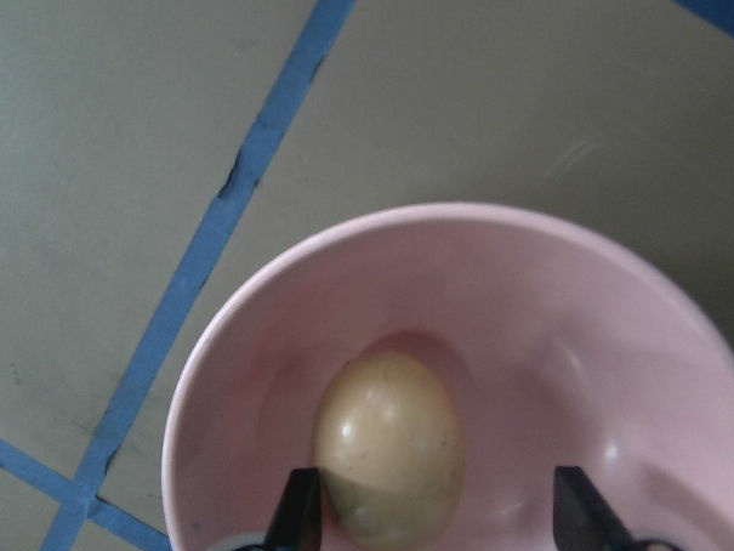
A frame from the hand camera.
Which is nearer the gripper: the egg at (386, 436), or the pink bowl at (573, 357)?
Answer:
It would be the egg.
